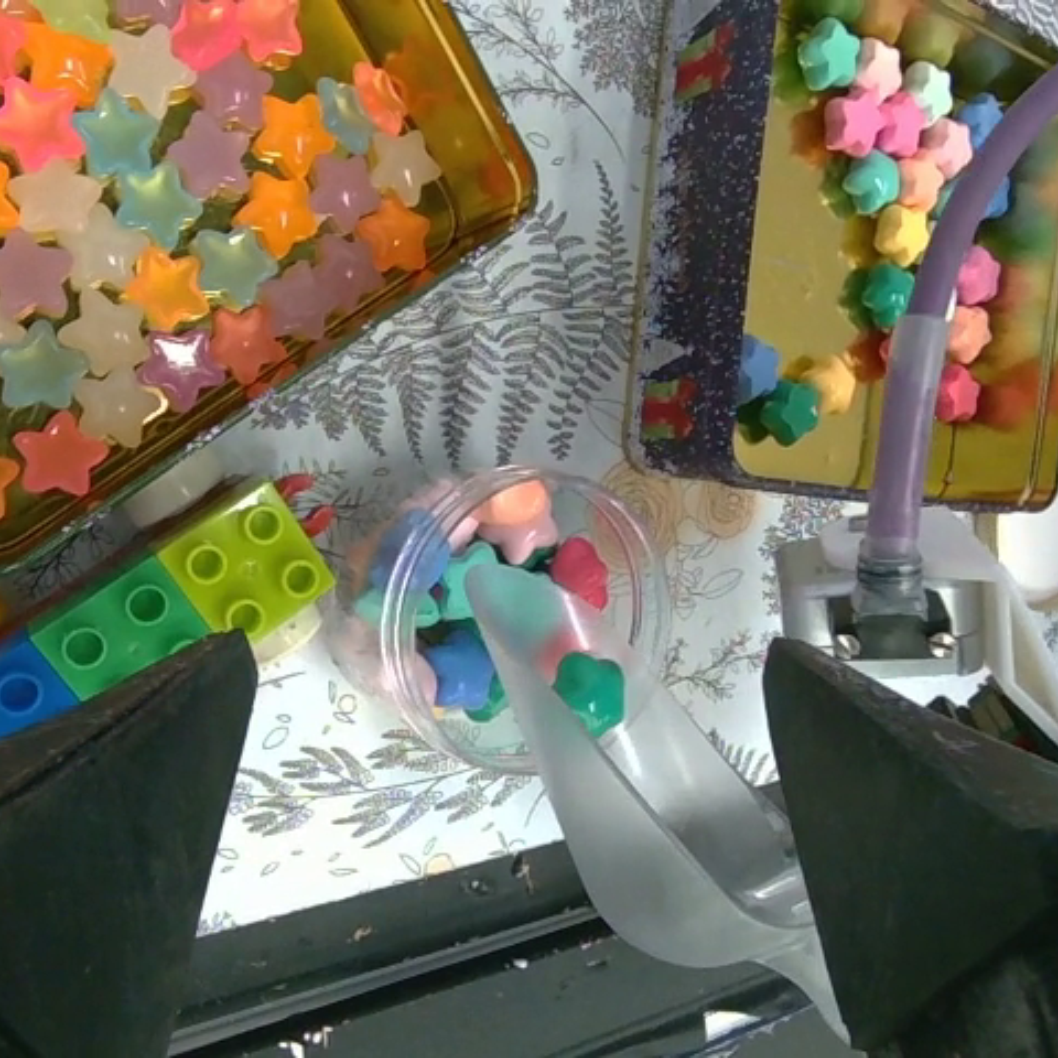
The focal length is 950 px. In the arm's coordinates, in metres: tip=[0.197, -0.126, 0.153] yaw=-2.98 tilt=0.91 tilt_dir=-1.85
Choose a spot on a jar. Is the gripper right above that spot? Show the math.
Jar: at (382, 662)
Spot straight below the gripper: (314, 586)
Gap right in the picture ~ 0.017 m
Gap up in the picture ~ -0.020 m
Picture right, in the arm's axes = (cos(yaw), sin(yaw)) = (cos(-2.98), sin(-2.98)) = (-0.987, -0.161)
Picture up, in the arm's axes = (-sin(yaw), cos(yaw)) = (0.161, -0.987)
Move = gap right * picture right + gap up * picture up = 0.017 * (-0.987, -0.161) + (-0.020) * (0.161, -0.987) = (-0.020, 0.017) m
Target = tip + move = (0.197, -0.126) + (-0.020, 0.017) = (0.177, -0.109) m
Length of the move = sqrt((-0.020)**2 + 0.017**2) = 0.026 m
Lined up (within 0.02 m)? 0.026 >= 0.02, so no
